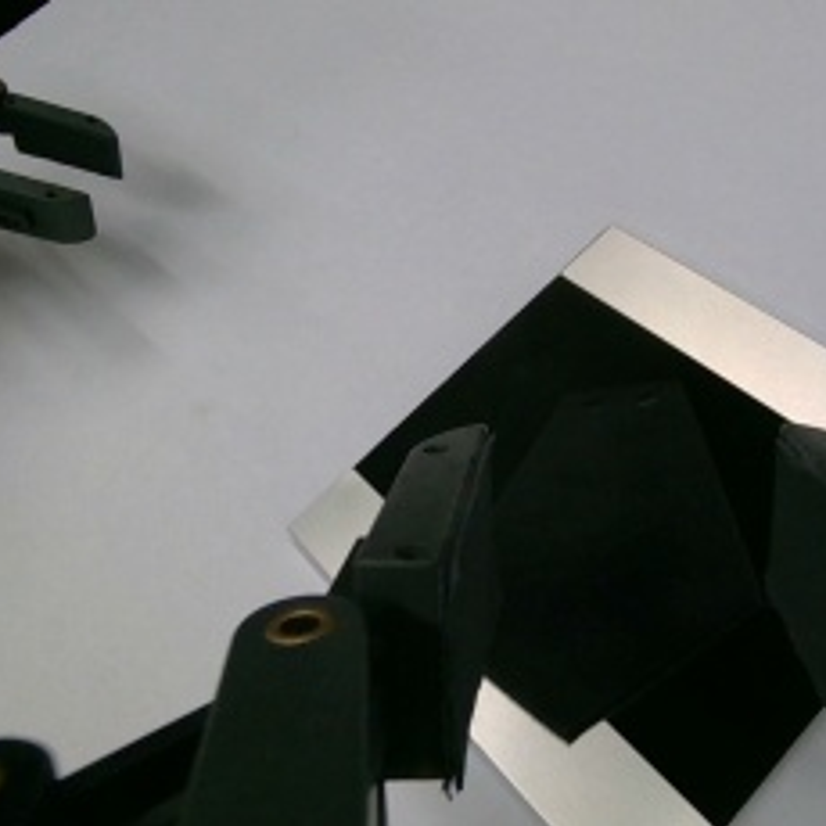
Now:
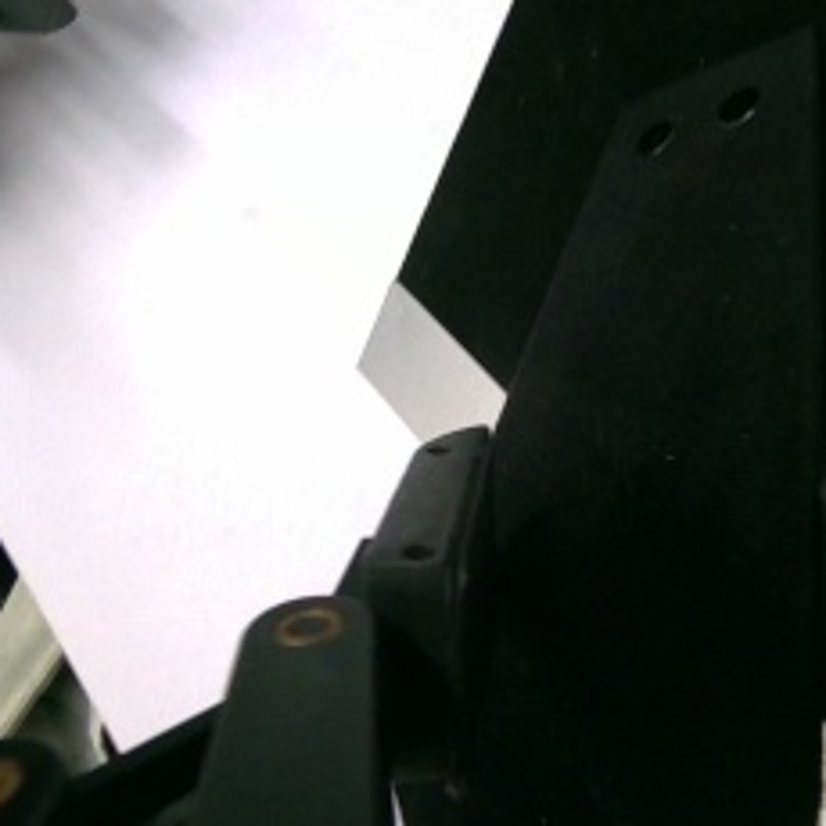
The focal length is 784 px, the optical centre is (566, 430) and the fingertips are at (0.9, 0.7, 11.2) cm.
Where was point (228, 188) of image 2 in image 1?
[187, 390]
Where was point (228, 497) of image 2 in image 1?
[117, 641]
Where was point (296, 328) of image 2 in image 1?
[229, 499]
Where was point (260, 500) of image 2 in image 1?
[154, 644]
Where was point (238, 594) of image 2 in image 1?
[110, 730]
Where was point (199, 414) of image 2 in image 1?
[104, 566]
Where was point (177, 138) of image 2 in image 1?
[145, 349]
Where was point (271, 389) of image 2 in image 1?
[190, 547]
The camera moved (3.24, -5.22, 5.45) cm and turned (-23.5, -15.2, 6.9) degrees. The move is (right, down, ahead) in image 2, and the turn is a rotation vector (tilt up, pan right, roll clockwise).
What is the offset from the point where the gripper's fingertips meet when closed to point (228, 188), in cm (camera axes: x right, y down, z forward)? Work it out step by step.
Match in image 1: (187, 390)
Lens distortion: small
Without the rotation = (187, 390) rotated by (23.5, 15.2, -6.9) degrees = (376, 96)
Shift in x = 376 − 228 = 148 px
Pixels from centre = 376 − 566 = -190 px
Depth = (focal length × move right − pixels from centre × move ahead) / shift = (784 × 3.24 − (-190) × 5.45) / 148 = (2540.16 − (-1035.5)) / 148 = 3575.66 / 148 = 24.2 cm
Right of the camera = (x − centre x) × depth / focal length = (228 − 566) × 24.2 / 784 = -10.4 cm
Down from the camera = (y − centre y) × depth / focal length = (188 − 430) × 24.2 / 784 = -7.5 cm
Offset = (right, down, depth) − fingertips = (-10.4, -7.5, 24.2) − (0.9, 0.7, 11.2) = (-11.3, -8.2, 13.0) cm
Would closing now pinch that exact spot? no
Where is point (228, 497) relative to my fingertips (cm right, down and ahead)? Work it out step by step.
Match in image 1: (117, 641)
Lens distortion: small
Without the rotation = (117, 641) rotated by (23.5, 15.2, -6.9) degrees = (379, 342)
Shift in y = 342 − 497 = -155 px
Pixels from centre = 342 − 430 = -88 px
Depth = (focal length × move down − pixels from centre × move ahead) / shift = (784 × (-5.22) − (-88) × 5.45) / (-155) = (-4092.48 − (-479.6)) / (-155) = -3612.88 / (-155) = 23.3 cm
Right of the camera = (x − centre x) × depth / focal length = (228 − 566) × 23.3 / 784 = -10.0 cm
Down from the camera = (y − centre y) × depth / focal length = (497 − 430) × 23.3 / 784 = 2.0 cm
Offset = (right, down, depth) − fingertips = (-10.0, 2.0, 23.3) − (0.9, 0.7, 11.2) = (-10.9, 1.3, 12.1) cm
Would closing now pinch that exact spot? no
